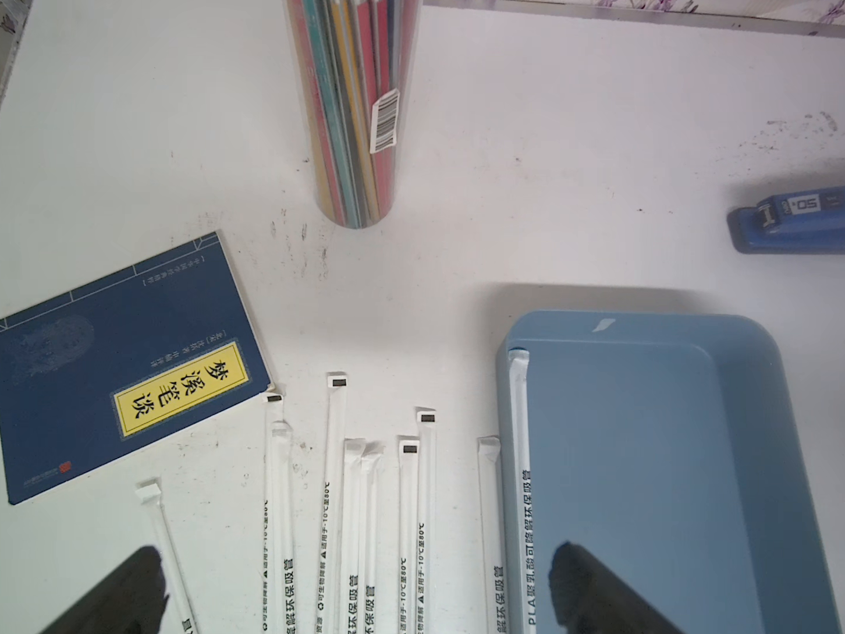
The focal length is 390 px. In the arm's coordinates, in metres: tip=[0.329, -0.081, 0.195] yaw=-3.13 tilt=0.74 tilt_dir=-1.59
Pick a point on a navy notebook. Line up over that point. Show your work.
Navy notebook: pixel (119, 362)
Spot straight below the gripper: (358, 497)
Offset right in the picture ~ -0.174 m
Offset up in the picture ~ 0.087 m
Picture right, in the arm's axes = (cos(yaw), sin(yaw)) = (cos(-3.13), sin(-3.13)) = (-1.000, -0.012)
Picture up, in the arm's axes = (-sin(yaw), cos(yaw)) = (0.012, -1.000)
Move = offset right * picture right + offset up * picture up = -0.174 * (-1.000, -0.012) + 0.087 * (0.012, -1.000) = (0.175, -0.085) m
Target = tip + move = (0.329, -0.081) + (0.175, -0.085) = (0.504, -0.166) m
Length of the move = sqrt(0.175**2 + (-0.085)**2) = 0.195 m
Already lined up (within 0.02 m)? 0.195 >= 0.02, so no
